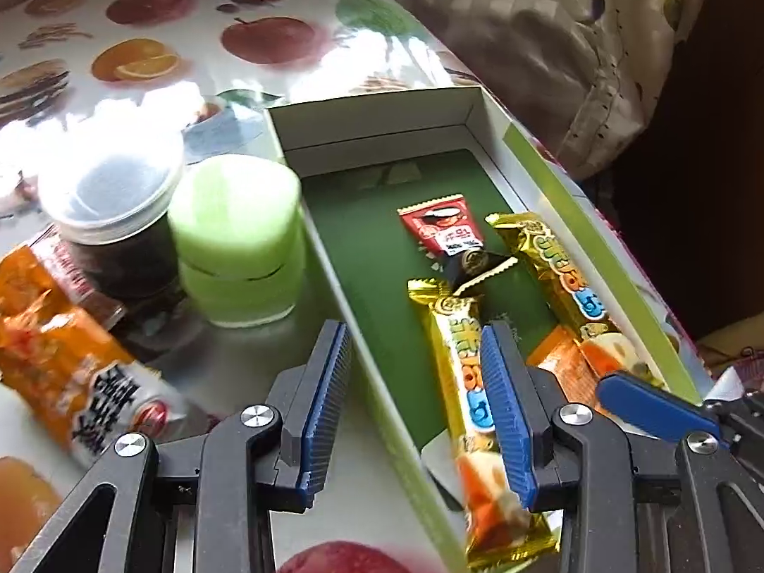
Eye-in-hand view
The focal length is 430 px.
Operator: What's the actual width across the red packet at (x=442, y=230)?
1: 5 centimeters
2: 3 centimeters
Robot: 2
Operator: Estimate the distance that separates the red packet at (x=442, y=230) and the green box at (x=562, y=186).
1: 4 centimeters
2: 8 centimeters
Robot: 2
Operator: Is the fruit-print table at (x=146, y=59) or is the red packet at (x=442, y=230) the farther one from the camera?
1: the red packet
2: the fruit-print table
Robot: 2
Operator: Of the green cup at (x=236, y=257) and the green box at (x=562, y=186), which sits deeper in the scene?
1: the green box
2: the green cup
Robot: 1
